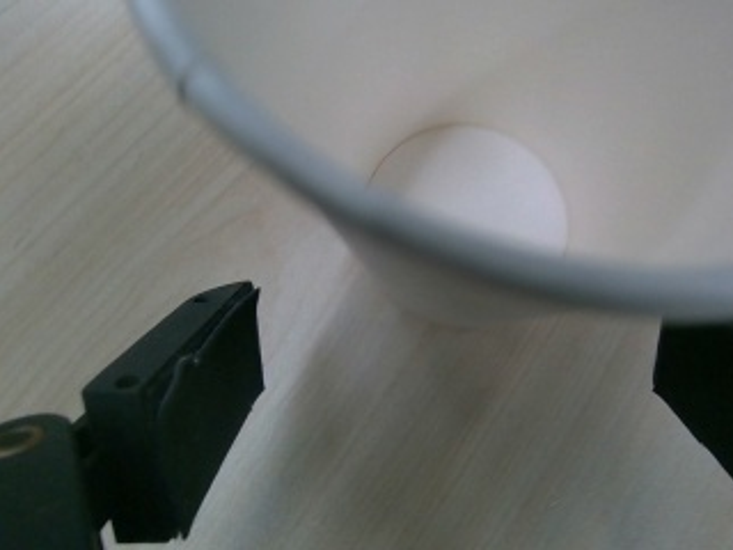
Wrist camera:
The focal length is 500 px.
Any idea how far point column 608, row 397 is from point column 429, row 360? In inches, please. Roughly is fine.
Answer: 2
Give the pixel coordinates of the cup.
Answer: column 475, row 207
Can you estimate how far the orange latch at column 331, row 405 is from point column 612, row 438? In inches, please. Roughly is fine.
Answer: Not found.
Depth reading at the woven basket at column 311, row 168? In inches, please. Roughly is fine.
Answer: Not in view.
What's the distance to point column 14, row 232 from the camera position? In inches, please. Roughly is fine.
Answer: 6
